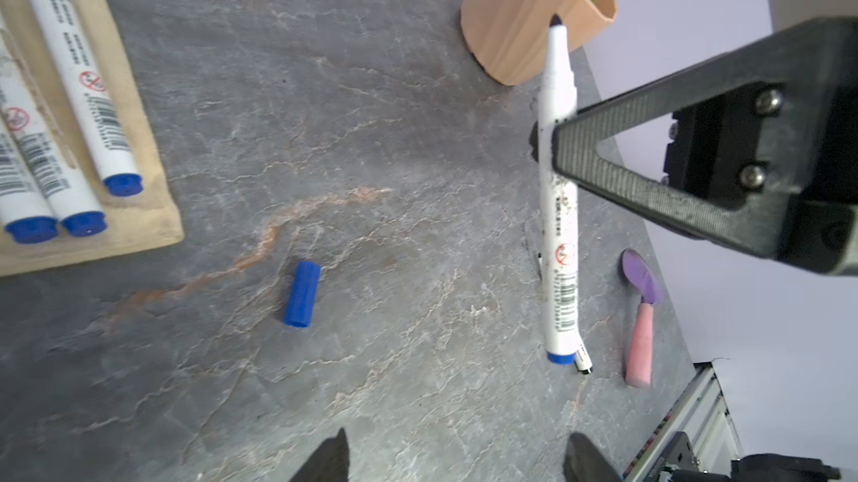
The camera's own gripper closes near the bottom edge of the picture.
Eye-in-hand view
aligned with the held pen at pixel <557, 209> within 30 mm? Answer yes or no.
no
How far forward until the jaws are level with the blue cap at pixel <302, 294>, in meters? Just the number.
0.106
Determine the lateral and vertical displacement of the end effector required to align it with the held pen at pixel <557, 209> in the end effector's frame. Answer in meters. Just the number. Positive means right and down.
(0.043, -0.045)
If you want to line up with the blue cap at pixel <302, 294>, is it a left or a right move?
left
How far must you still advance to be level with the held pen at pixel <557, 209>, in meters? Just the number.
0.065
